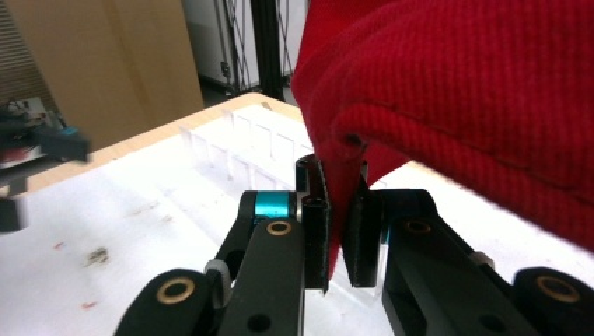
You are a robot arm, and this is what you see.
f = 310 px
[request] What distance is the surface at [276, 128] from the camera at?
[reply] 505 mm.
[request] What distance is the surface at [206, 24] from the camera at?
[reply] 1919 mm.
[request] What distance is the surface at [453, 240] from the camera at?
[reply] 69 mm.
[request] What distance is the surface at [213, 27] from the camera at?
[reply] 1887 mm.
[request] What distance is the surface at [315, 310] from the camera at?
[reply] 245 mm.
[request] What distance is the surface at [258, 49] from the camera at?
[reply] 1244 mm.
